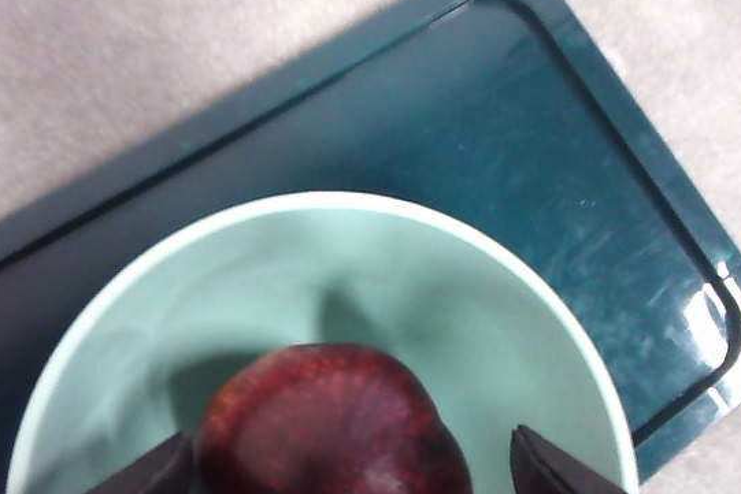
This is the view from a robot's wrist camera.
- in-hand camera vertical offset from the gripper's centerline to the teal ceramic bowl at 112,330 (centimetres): up by 2
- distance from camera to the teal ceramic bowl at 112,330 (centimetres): 12
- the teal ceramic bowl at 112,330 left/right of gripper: left
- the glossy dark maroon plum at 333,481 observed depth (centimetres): 11
